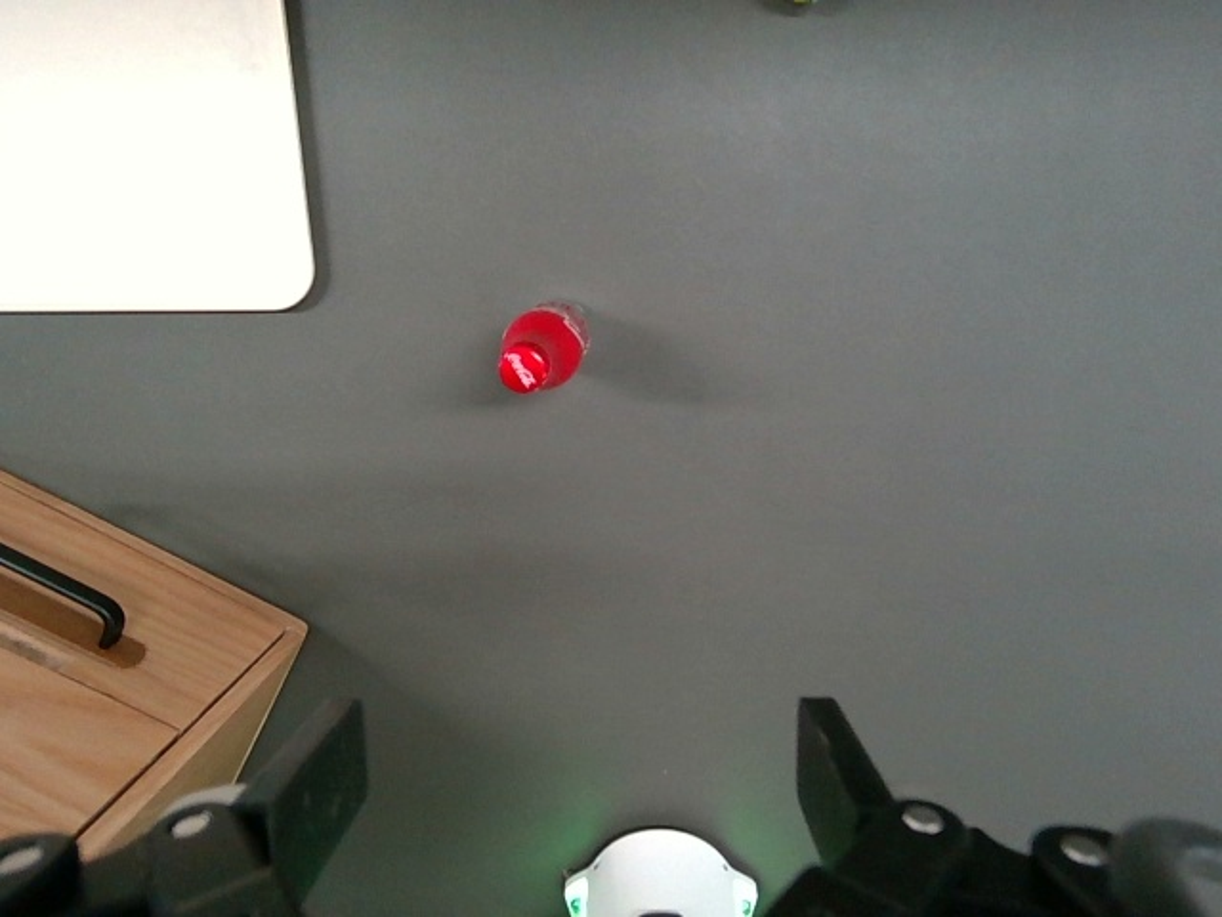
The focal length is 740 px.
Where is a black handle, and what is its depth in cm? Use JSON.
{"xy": [35, 572], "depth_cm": 52.4}
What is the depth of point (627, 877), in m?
0.681
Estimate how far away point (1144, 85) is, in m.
0.530
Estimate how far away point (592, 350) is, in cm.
59.3
